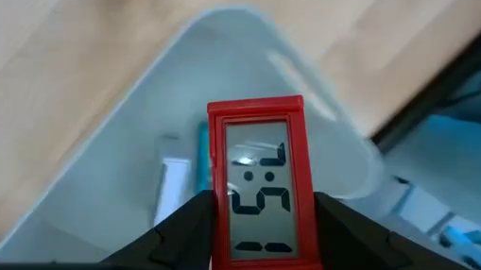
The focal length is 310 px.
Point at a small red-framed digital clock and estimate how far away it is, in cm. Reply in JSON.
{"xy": [266, 232], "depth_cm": 9.7}
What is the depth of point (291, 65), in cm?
22.5
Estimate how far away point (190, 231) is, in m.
0.072
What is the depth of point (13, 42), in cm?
17.0
